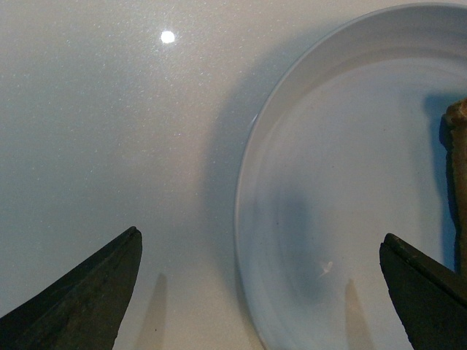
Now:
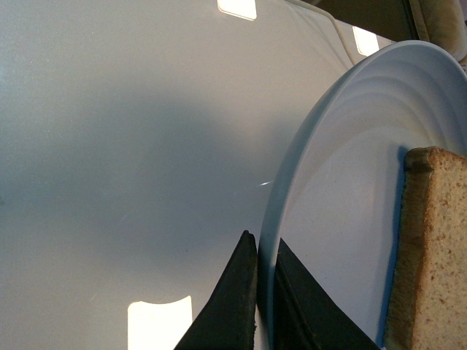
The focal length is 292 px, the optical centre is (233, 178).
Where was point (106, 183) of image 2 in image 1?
out of view
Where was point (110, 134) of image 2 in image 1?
out of view
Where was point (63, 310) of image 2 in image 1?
out of view
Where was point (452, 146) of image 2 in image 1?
out of view
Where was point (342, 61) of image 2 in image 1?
out of view
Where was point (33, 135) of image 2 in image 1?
out of view
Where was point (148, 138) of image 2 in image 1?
out of view
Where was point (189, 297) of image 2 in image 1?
out of view
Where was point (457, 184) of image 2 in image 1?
out of view
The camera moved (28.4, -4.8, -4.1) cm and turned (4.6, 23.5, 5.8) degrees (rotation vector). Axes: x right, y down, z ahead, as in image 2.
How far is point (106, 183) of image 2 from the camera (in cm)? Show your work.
Match in image 1: out of view, so can't triangulate
Depth by eye ≈ 29.7 cm
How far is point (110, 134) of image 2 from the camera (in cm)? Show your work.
Match in image 1: out of view, so can't triangulate
Depth by eye ≈ 31.1 cm
